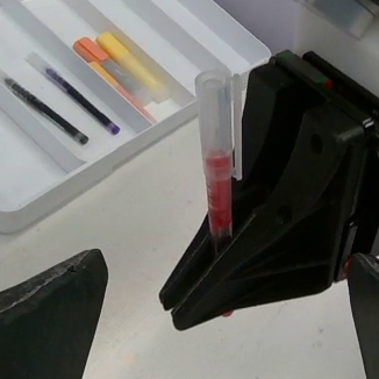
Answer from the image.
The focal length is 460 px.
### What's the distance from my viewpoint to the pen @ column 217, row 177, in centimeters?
17.1 cm

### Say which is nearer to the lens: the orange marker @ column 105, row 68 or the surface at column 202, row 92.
The surface at column 202, row 92

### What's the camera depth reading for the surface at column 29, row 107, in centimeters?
53.0 cm

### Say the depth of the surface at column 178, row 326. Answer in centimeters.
21.1 cm

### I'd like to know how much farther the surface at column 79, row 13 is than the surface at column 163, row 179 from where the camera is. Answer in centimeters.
10.3 cm

